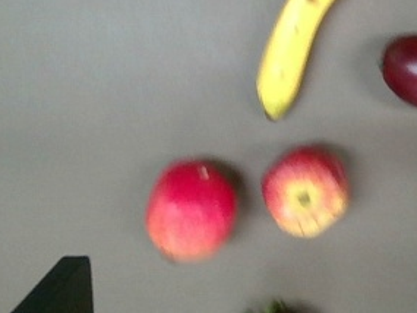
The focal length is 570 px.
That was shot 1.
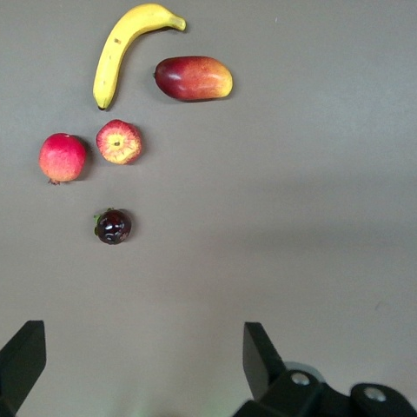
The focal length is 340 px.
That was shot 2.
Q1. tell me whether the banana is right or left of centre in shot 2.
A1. left

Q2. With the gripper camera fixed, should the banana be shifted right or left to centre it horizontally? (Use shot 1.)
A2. left

